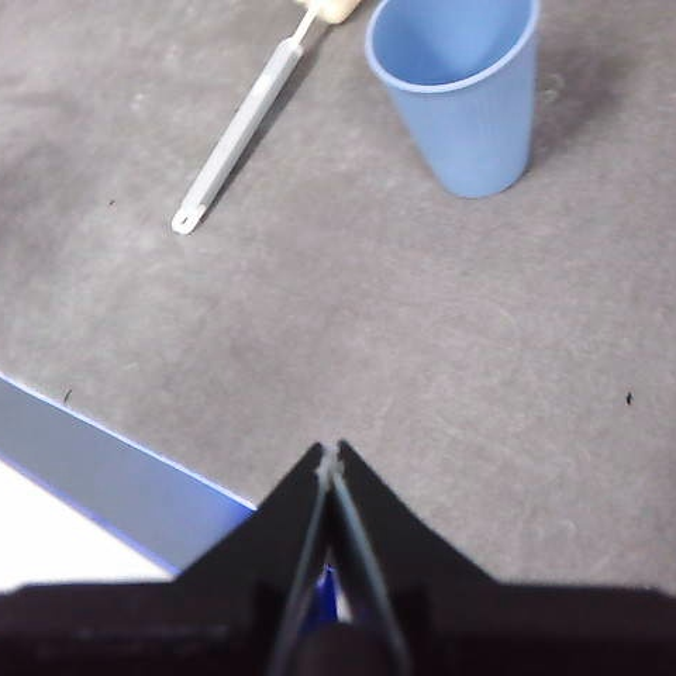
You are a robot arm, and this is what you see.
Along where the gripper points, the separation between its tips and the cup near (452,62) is 27.2 centimeters.
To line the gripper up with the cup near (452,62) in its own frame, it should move 6.9 centimeters right and 8.6 centimeters up.
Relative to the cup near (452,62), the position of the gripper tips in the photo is lower.
